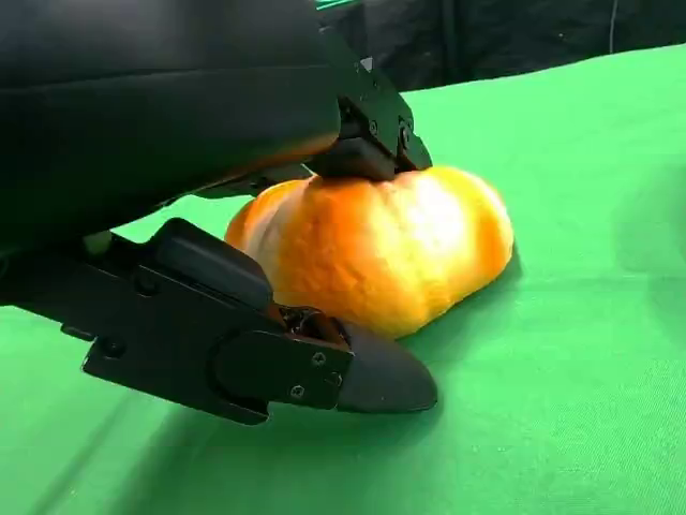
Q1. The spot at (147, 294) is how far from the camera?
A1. 8 centimetres

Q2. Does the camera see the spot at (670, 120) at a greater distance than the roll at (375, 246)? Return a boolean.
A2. true

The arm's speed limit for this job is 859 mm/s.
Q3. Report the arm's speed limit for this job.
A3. The arm's speed limit is 859 mm/s.

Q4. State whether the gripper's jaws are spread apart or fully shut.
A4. The jaws are spread apart around the object.

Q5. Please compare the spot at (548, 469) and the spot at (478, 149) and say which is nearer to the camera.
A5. the spot at (548, 469)

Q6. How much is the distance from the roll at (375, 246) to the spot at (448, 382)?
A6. 4 centimetres

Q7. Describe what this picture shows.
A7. A black robotic gripper is positioned around a rounded, orange-brown object that looks like a bread roll, resting on a green cloth-like surface with a dark background behind it.

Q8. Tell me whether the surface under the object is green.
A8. Yes, the surface is green.

